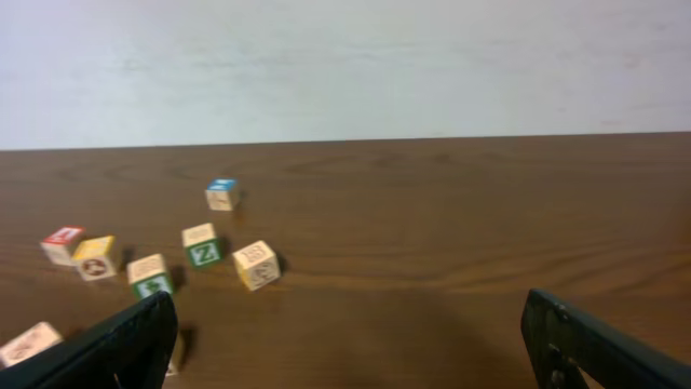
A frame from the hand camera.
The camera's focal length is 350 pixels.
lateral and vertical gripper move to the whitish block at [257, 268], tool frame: 78 millimetres to the left, then 124 millimetres down
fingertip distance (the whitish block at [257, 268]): 239 millimetres
